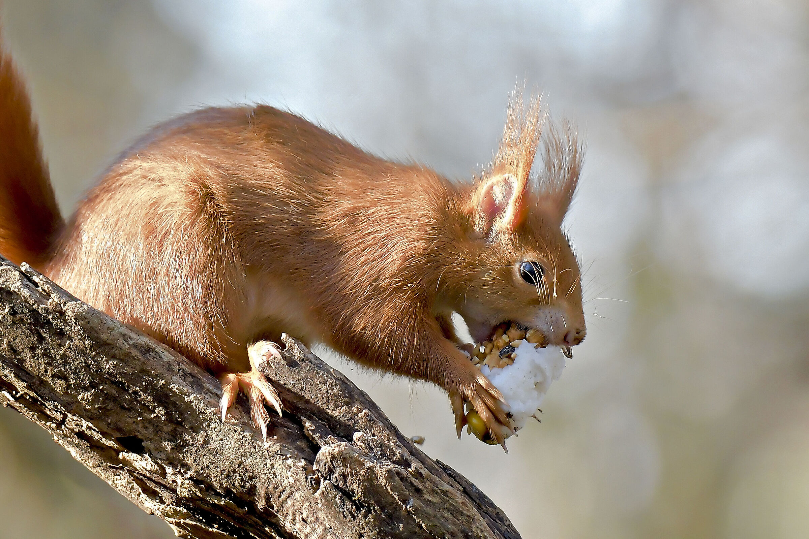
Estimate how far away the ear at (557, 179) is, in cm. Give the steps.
Edge pixels: (567, 120), (555, 223)
Real size ≈ 3.5 cm
Apparent size = √((567 - 555)² + (223 - 120)²) = 104 px
Focal length ≈ 8720 px
Depth = focal length · real size / apparent size = 8720 · 3.5 / 104 = 293.5 cm
